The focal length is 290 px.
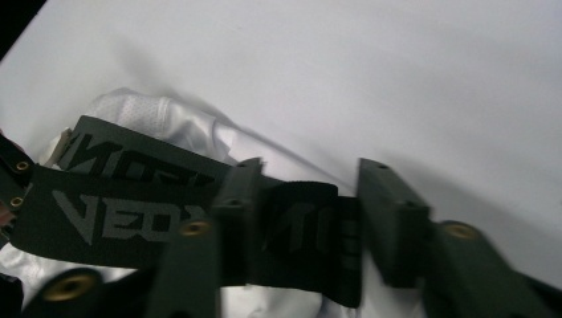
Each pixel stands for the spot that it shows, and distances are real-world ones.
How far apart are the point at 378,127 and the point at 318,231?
0.199 feet

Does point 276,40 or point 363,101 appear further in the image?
point 276,40

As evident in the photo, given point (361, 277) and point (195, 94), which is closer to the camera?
point (361, 277)

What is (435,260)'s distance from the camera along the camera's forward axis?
63 mm

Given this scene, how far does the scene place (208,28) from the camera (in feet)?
0.678

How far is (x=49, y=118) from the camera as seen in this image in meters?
0.295

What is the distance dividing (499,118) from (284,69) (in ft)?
0.334

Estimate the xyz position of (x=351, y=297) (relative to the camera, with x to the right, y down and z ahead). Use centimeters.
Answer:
(2.0, 3.9, 8.1)

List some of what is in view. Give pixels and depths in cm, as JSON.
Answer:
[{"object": "waistband", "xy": [126, 191], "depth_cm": 12.4}]

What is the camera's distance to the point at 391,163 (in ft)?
0.386

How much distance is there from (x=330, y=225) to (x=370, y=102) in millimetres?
68

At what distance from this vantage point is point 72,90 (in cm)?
29.1

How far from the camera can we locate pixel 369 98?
131 millimetres

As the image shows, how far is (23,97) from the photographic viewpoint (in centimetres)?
35.1

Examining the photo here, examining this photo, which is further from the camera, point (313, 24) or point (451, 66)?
point (313, 24)

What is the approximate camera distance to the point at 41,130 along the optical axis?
0.295 meters

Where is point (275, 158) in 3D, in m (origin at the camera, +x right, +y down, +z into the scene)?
(-0.003, 0.000, 0.144)

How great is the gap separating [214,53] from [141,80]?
0.074 metres
